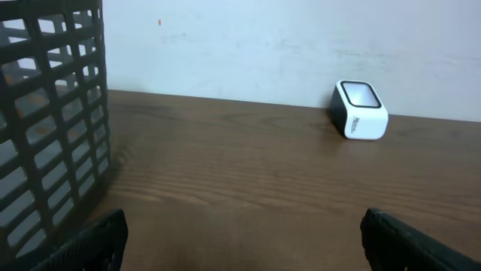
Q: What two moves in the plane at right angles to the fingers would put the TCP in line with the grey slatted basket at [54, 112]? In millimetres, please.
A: left 150 and up 4
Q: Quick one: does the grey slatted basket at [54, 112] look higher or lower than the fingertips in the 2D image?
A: higher
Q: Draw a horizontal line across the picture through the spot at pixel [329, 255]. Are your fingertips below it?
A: no
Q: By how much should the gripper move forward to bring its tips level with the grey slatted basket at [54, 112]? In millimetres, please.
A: 111
